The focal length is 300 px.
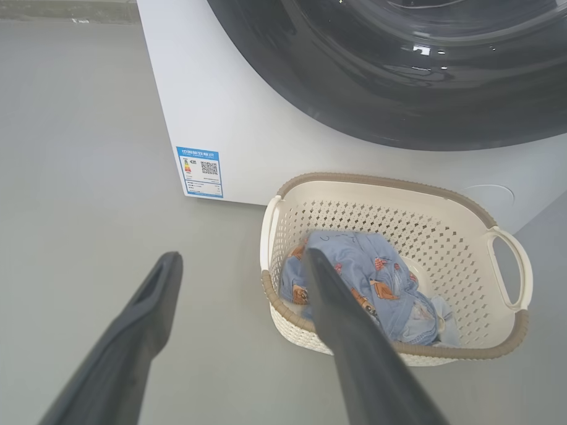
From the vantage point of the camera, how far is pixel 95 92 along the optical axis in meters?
0.70

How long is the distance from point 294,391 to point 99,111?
68.7cm

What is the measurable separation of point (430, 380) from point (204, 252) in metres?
0.35

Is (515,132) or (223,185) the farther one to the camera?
(223,185)

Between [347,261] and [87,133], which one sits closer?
[347,261]

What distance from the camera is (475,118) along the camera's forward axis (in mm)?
321

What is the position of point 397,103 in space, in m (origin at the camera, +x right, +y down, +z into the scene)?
(0.115, -0.110, 0.320)

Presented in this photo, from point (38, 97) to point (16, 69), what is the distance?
190 mm

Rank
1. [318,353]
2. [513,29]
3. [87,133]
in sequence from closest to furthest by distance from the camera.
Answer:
[513,29], [318,353], [87,133]

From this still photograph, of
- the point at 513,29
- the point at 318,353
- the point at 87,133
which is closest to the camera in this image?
the point at 513,29

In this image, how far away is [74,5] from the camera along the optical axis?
864 millimetres

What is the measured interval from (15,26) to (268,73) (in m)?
1.16

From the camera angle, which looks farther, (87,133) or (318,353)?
(87,133)

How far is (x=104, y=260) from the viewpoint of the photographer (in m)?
0.45

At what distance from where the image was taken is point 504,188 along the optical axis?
451 mm

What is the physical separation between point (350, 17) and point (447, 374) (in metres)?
0.43

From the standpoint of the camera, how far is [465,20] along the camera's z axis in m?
0.30

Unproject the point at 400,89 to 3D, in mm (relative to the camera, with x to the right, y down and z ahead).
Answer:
(115, -121, 311)

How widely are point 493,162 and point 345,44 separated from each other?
263 millimetres

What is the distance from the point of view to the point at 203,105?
36.5 cm

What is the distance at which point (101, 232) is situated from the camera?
474 millimetres

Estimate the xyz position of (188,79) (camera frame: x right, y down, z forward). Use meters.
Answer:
(-0.110, -0.153, 0.337)

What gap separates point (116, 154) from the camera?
58.1 centimetres
